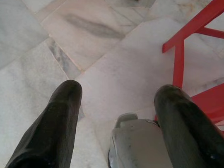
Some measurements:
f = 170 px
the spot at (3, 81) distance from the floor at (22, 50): 13.7 centimeters
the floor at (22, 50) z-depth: 63.1 centimeters
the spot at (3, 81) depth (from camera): 59.3 centimeters
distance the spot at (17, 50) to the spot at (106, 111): 41.1 centimeters
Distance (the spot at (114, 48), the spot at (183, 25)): 30.1 centimeters
